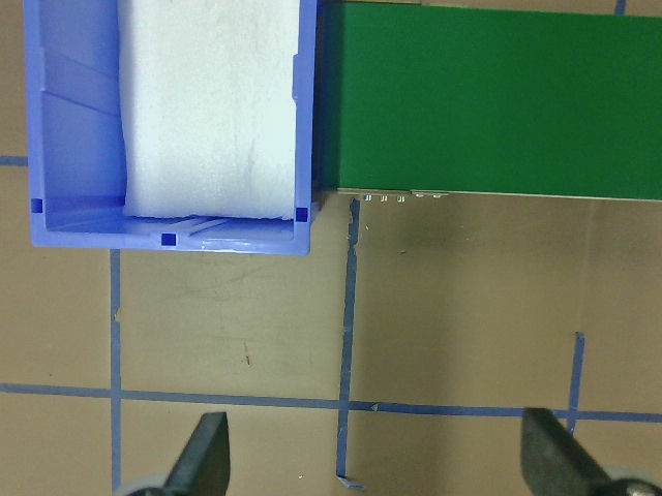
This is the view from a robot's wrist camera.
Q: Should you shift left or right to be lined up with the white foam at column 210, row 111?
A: left
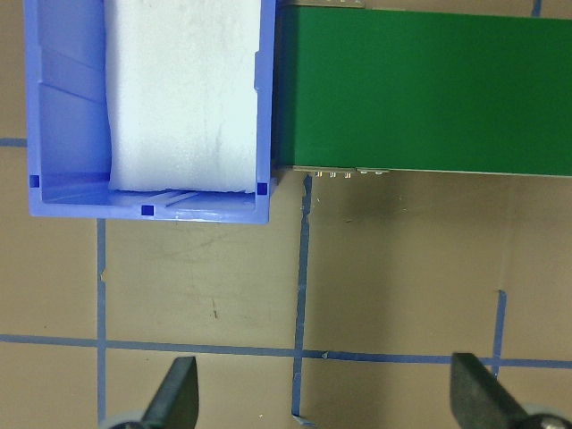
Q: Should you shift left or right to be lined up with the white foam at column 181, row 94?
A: left
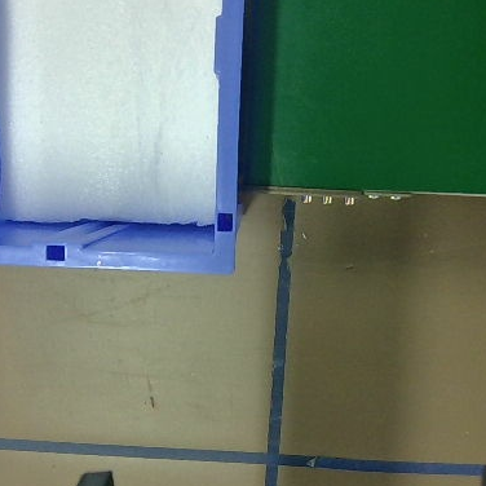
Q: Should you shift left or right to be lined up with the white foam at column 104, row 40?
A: left
